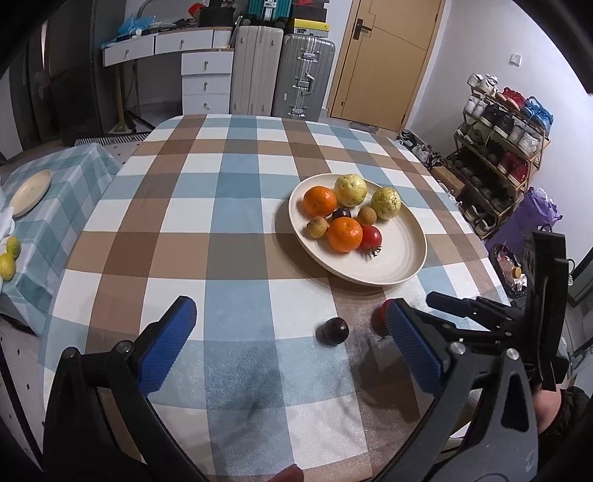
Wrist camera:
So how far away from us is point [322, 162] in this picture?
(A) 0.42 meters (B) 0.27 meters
(A) 0.42 meters
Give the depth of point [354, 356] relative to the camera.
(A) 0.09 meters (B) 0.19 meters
(B) 0.19 meters
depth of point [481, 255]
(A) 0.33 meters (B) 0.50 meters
(A) 0.33 meters
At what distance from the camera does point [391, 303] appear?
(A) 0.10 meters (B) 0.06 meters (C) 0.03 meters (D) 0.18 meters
(A) 0.10 meters
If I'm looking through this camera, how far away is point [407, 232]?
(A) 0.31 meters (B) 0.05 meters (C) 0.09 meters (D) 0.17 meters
(A) 0.31 meters
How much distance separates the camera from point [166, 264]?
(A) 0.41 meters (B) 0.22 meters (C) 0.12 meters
(B) 0.22 meters
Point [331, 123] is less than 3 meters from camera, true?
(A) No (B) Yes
(B) Yes
